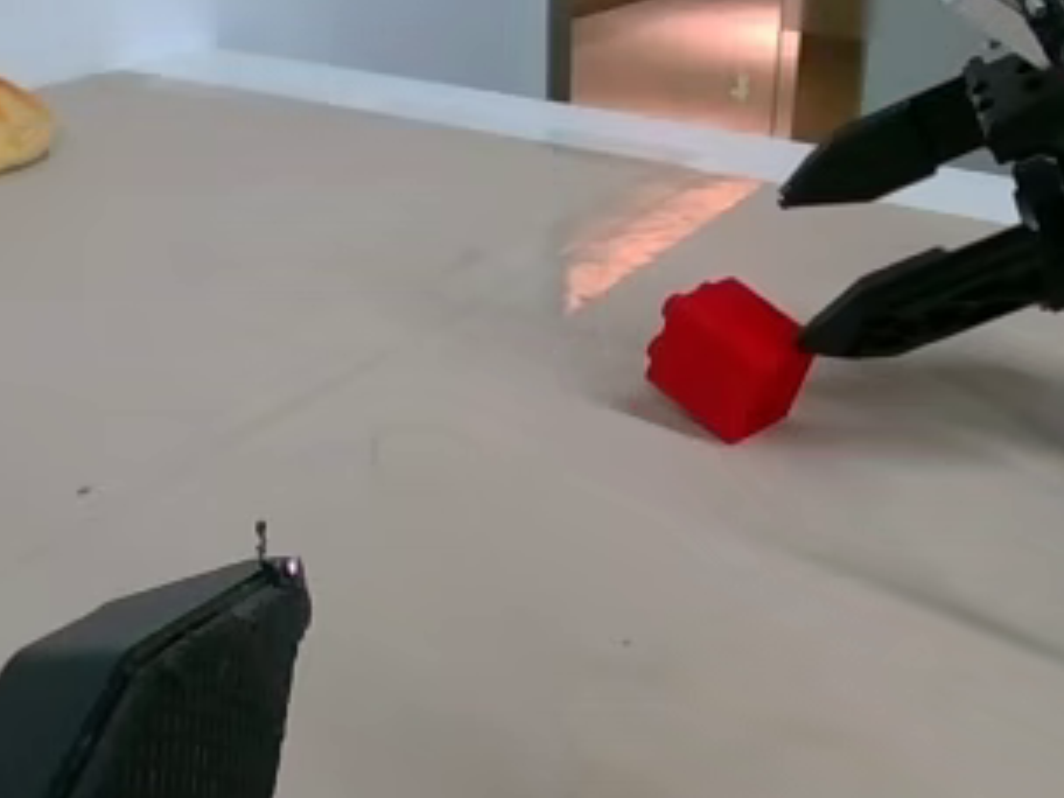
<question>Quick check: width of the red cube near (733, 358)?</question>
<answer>1.9 inches</answer>
